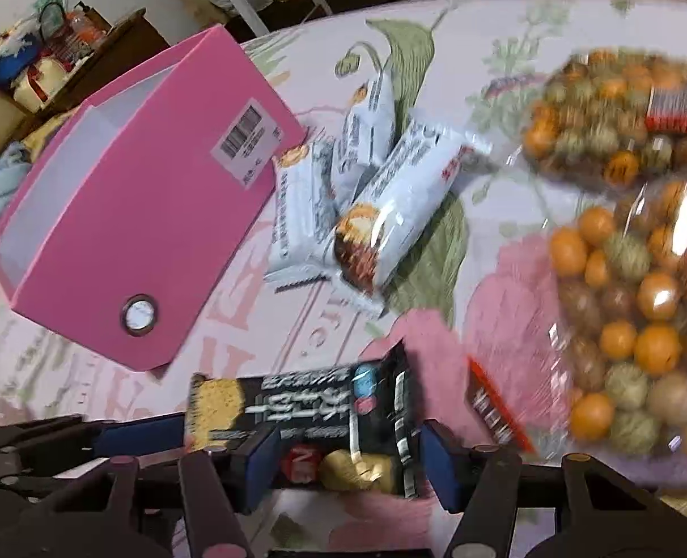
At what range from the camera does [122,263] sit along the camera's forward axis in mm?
211

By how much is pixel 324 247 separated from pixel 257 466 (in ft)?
0.388

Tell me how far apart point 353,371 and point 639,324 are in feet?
0.342

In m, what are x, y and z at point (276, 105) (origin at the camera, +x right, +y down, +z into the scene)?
(-0.045, -0.120, 0.269)

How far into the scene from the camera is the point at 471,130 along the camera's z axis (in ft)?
0.743

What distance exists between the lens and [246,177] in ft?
0.872

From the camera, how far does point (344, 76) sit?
319mm

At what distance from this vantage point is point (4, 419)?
0.274 m

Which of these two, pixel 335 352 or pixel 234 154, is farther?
pixel 234 154

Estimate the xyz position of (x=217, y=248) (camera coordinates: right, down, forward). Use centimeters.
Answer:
(-8.0, -2.0, 26.1)

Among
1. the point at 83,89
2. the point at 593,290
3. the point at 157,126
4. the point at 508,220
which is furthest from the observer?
the point at 83,89

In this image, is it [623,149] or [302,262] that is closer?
[623,149]

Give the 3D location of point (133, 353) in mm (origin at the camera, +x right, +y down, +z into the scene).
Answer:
(-126, 41, 226)

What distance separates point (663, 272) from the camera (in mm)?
106

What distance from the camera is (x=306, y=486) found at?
0.156m

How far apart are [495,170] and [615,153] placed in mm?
66

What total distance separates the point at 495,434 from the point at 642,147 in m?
0.135

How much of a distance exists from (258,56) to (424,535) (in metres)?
0.496

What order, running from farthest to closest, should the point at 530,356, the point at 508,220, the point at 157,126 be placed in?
the point at 157,126 → the point at 508,220 → the point at 530,356

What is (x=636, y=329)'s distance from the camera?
11.1cm

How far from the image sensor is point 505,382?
0.491 feet

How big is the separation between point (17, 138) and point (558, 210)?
148.5cm

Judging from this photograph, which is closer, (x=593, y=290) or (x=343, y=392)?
(x=593, y=290)
